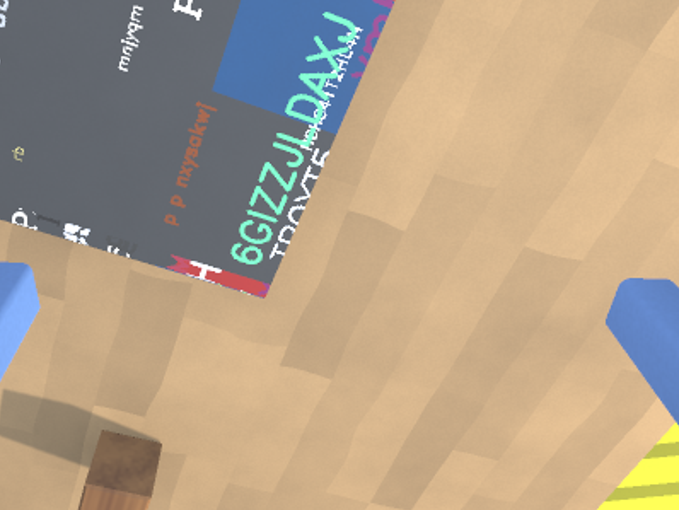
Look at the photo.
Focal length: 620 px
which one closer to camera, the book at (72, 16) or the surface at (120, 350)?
the book at (72, 16)
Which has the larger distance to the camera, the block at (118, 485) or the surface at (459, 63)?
the block at (118, 485)
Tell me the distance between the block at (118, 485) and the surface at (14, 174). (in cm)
12 cm
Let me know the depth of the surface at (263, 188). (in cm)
17 cm
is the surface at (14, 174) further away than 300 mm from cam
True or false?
false
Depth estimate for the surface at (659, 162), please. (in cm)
19 cm
